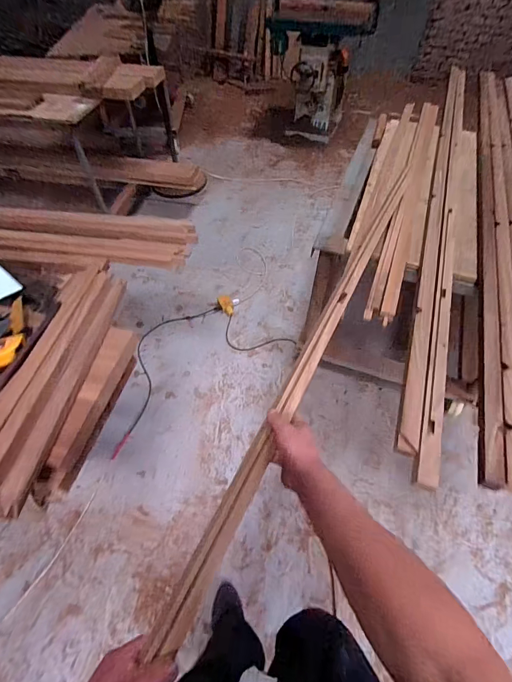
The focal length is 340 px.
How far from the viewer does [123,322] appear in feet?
5.64

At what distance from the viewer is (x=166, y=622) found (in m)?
0.39

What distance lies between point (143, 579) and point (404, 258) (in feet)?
4.36

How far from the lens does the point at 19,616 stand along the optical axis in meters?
1.12

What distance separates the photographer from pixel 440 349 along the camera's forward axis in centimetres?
77.5

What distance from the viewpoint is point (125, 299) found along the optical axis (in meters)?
1.80

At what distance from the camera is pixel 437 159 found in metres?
1.31

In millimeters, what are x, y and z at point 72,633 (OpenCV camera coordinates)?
(-588, 939, 1102)

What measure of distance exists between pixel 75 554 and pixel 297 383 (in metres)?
1.16

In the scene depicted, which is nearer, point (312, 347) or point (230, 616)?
point (312, 347)

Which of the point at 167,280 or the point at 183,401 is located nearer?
the point at 183,401

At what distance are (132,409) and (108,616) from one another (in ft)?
2.35

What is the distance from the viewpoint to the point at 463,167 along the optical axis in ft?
4.14

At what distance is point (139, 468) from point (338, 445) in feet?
2.68

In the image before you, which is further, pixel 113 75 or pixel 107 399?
pixel 113 75

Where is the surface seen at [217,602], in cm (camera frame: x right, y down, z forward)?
(-12.4, 84.5, 110.7)

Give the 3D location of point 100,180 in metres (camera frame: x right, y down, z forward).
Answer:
(-0.893, -0.921, 1.972)

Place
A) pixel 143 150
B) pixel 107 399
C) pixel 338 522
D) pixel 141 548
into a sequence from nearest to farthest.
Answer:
pixel 338 522, pixel 107 399, pixel 141 548, pixel 143 150

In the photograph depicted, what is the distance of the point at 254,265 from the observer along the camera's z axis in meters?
2.03

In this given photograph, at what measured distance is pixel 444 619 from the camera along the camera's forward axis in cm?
28.5

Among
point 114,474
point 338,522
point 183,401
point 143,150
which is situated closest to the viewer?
point 338,522

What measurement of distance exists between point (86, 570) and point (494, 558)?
1.42m

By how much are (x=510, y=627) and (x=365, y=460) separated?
2.085 feet
